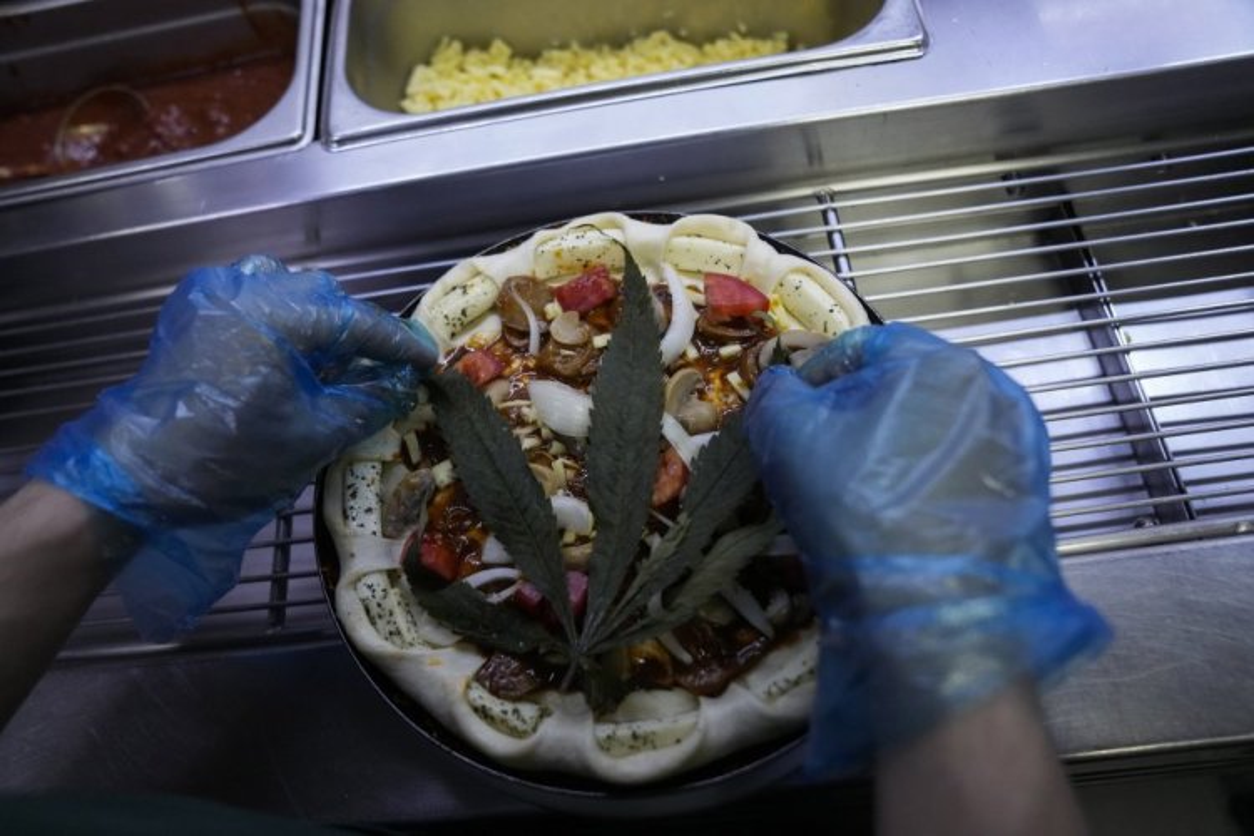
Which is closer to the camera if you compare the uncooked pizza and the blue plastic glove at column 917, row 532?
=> The blue plastic glove.
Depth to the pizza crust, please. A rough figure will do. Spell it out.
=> Five hundred eighty-four millimetres.
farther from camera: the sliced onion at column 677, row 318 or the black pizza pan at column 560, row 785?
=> The sliced onion.
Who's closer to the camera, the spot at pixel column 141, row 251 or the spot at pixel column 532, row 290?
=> The spot at pixel column 532, row 290.
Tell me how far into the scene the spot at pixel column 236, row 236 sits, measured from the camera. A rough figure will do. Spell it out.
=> Seven hundred ninety-three millimetres.
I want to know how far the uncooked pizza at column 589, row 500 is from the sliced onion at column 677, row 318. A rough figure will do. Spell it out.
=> One hundred thirty-five millimetres.
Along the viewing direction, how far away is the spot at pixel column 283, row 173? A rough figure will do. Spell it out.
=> Seven hundred eighty millimetres.
